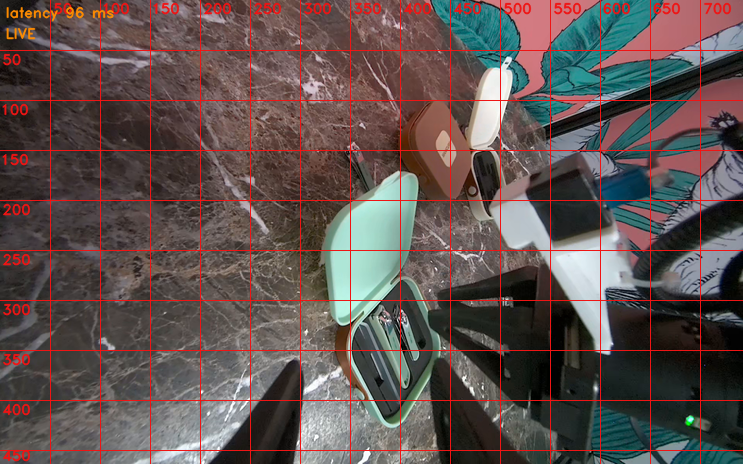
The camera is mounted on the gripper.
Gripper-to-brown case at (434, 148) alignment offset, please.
right 3.5 in and up 0.8 in
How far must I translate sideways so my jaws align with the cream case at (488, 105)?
right 7.3 in
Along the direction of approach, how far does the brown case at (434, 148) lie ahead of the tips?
10.8 in
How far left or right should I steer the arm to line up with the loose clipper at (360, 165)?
left 0.2 in
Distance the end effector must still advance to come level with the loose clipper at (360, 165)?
8.2 in
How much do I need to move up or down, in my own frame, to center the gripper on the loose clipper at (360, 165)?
up 0.7 in
